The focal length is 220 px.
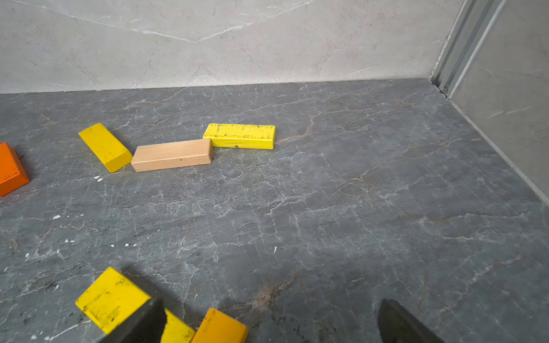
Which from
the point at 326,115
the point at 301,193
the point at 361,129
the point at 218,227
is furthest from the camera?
the point at 326,115

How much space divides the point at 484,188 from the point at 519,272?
85 mm

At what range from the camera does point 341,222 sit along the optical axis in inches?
8.25

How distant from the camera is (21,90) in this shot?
456 mm

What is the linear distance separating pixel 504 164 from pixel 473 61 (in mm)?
198

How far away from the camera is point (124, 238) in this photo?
0.680 feet

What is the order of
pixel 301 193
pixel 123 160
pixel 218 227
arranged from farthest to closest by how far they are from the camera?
pixel 123 160, pixel 301 193, pixel 218 227

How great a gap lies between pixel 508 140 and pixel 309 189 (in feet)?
0.919

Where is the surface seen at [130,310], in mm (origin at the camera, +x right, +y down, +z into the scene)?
(-102, 92, 153)

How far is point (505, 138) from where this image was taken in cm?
29.5

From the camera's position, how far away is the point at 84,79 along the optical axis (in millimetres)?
441

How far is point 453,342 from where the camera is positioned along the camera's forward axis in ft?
0.473

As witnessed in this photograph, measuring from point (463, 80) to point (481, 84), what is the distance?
3.5cm

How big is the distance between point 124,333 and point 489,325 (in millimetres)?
220

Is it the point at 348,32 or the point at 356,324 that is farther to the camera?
the point at 348,32

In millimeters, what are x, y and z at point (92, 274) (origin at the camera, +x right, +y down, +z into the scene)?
(-155, 83, 186)

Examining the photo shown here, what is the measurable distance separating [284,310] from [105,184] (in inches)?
9.30

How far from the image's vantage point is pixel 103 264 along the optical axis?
19.1 centimetres

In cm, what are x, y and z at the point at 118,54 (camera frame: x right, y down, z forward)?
(-28.2, -19.7, 41.1)

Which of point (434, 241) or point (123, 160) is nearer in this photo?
point (434, 241)

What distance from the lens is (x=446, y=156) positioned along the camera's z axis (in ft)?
0.863

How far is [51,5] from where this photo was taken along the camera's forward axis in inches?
14.44
